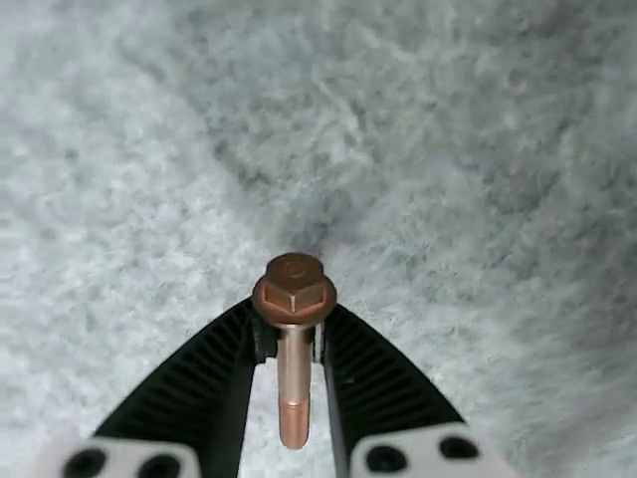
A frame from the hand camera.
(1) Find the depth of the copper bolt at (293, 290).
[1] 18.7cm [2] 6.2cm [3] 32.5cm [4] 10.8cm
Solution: 4
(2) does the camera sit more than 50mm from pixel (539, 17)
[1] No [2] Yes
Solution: 2
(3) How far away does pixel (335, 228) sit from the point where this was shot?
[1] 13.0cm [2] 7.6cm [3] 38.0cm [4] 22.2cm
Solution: 1
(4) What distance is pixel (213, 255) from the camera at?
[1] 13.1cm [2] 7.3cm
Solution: 1
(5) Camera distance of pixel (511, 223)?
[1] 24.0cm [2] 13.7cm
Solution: 2
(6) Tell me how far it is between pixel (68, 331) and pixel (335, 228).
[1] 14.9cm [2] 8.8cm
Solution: 2
